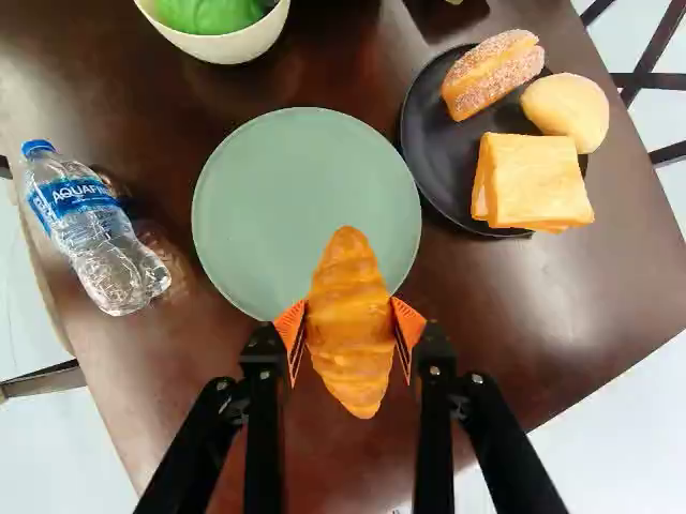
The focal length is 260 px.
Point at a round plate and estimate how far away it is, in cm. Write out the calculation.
Position in the image: (303, 171)
Opposite edges: (193, 233), (414, 183)
Size in the image = sqrt((414 - 193)^2 + (233 - 183)^2) = 227 px
Actual size ≈ 25.3 cm
Distance from the camera = focal length * actual size / size in the image = 260 * 25.3 / 227 = 29.0 cm
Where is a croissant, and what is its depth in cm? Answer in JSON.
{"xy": [348, 329], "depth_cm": 16.7}
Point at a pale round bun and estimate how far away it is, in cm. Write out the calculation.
Position in the image: (565, 104)
Opposite edges: (530, 86), (607, 129)
Size in the image = sqrt((607 - 530)^2 + (129 - 86)^2) = 88 px
Actual size ≈ 10.3 cm
Distance from the camera = focal length * actual size / size in the image = 260 * 10.3 / 88 = 30.4 cm
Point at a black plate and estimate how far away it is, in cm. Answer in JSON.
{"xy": [440, 147], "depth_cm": 32.6}
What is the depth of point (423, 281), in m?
0.316
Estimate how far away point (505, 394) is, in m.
0.317
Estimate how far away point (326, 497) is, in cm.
28.9
